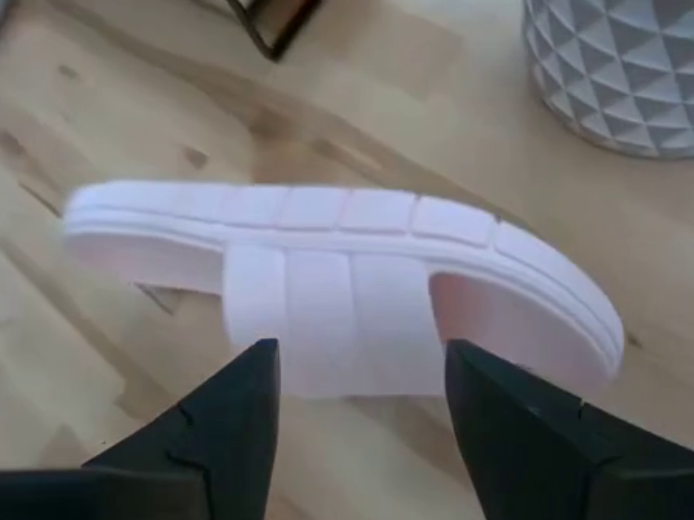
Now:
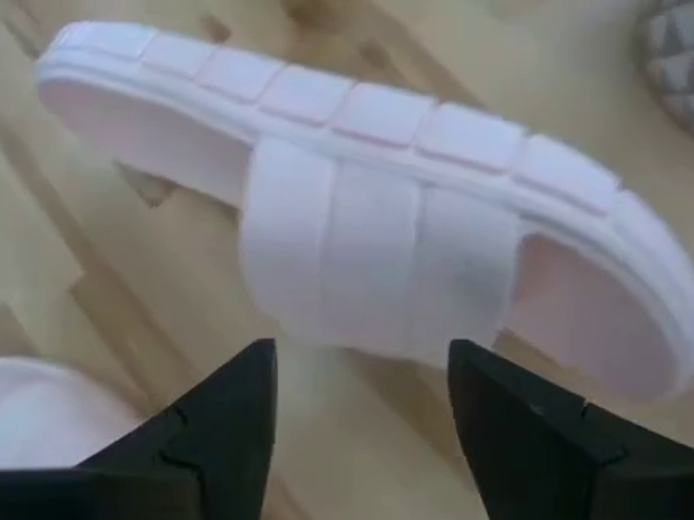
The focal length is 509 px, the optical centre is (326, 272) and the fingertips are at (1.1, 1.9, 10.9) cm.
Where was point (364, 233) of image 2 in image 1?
[314, 300]
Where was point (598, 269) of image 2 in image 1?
[496, 287]
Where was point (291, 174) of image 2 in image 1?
[253, 267]
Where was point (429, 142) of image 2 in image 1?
[346, 222]
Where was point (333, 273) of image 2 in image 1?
[300, 336]
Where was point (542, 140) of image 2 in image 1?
[430, 200]
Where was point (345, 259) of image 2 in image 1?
[305, 322]
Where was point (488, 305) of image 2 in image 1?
[420, 336]
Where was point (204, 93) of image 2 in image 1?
[182, 222]
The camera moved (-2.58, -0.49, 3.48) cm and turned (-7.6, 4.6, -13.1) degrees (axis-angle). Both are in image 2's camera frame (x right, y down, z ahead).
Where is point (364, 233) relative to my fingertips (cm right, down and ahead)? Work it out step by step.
Match in image 1: (314, 300)
Lens distortion: small
Without the rotation = (314, 300) rotated by (7.6, -4.6, 13.1) degrees = (275, 225)
Disparity in x = 275 - 364 = -89 px
Pixels from centre = 275 - 326 = -51 px
Depth = (focal length * move right - pixels from centre * move ahead) / disparity = (509 * (-2.58) - (-51) * 3.48) / (-89) = (-1313.22 - (-177.48)) / (-89) = -1135.74 / (-89) = 12.8 cm
Right of the camera = (x - centre x) * depth / focal length = (364 - 326) * 12.8 / 509 = 1.0 cm
Down from the camera = (y - centre y) * depth / focal length = (233 - 272) * 12.8 / 509 = -1.0 cm
From the fingertips = (right, down, depth) - fingertips = (1.0, -1.0, 12.8) - (1.1, 1.9, 10.9) = (-0.1, -2.9, 1.9) cm
Between the fingers? no
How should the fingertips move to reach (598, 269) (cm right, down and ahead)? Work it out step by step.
Match in image 1: (496, 287)
Lens distortion: small
Without the rotation = (496, 287) rotated by (7.6, -4.6, 13.1) degrees = (452, 253)
Disparity in x = 452 - 598 = -146 px
Pixels from centre = 452 - 326 = 126 px
Depth = (focal length * move right - pixels from centre * move ahead) / disparity = (509 * (-2.58) - 126 * 3.48) / (-146) = (-1313.22 - 438.48) / (-146) = -1751.7 / (-146) = 12.0 cm
Right of the camera = (x - centre x) * depth / focal length = (598 - 326) * 12.0 / 509 = 6.4 cm
Down from the camera = (y - centre y) * depth / focal length = (269 - 272) * 12.0 / 509 = -0.1 cm
From the fingertips = (right, down, depth) - fingertips = (6.4, -0.1, 12.0) - (1.1, 1.9, 10.9) = (5.3, -2.0, 1.1) cm
Between the fingers? no
